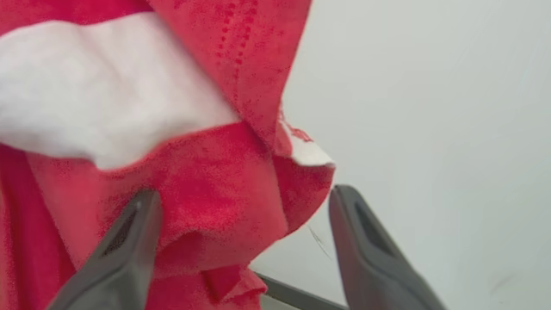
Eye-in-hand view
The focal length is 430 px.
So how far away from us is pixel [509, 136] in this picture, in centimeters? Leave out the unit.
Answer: 46.3
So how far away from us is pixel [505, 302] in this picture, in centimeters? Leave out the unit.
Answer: 53.4
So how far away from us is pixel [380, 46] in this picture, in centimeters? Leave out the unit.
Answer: 50.3
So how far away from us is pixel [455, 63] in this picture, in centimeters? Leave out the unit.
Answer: 46.4
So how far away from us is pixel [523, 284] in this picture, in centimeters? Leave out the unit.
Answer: 51.2
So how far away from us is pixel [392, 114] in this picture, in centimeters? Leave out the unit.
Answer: 52.4
